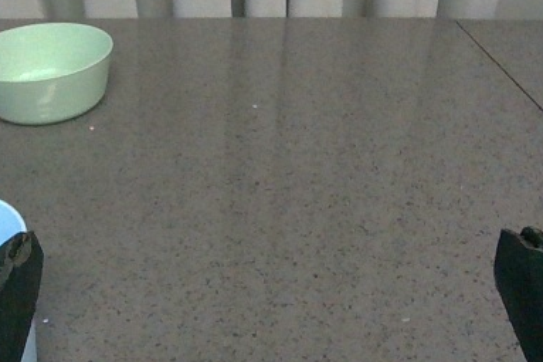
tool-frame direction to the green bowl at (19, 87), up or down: down
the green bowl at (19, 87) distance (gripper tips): 34.7 cm
